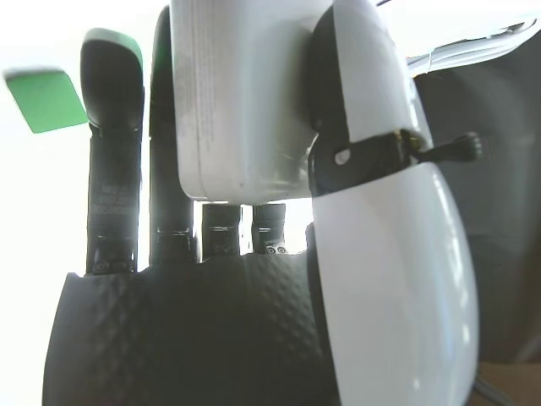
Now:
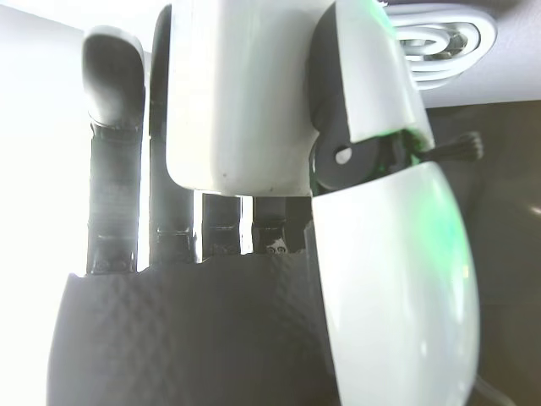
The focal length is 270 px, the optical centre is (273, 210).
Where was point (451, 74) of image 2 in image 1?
[514, 44]
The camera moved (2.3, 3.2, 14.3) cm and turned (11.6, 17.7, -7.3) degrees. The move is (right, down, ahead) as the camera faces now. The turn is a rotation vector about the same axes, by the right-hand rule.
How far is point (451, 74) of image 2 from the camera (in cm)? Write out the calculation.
In image 1: (514, 44)
Lens distortion: too large to triangulate
Estimated depth: about 22.0 cm
